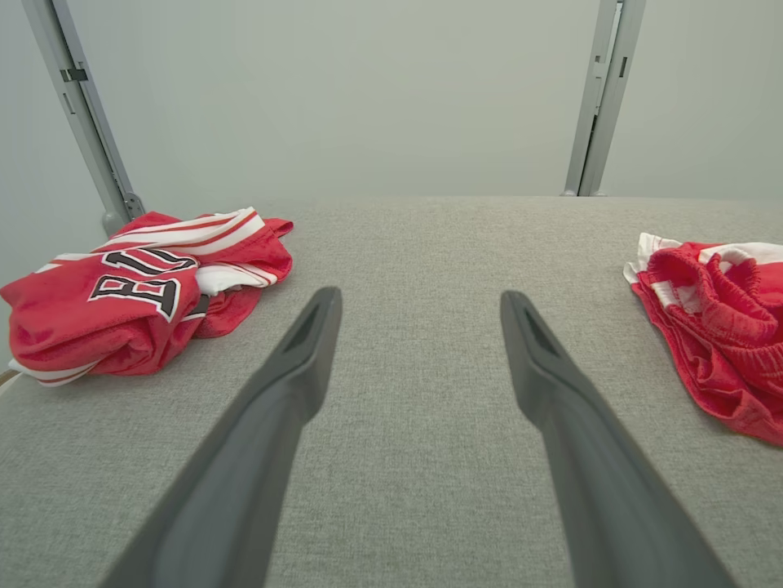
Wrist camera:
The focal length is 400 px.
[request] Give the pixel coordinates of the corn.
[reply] I can't see the corn here.
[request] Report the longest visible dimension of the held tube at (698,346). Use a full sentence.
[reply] I can't spot any held tube.
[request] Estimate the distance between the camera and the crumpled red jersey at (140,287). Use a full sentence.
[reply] Judging by eye, the crumpled red jersey at (140,287) is 23.8 centimetres from the camera.
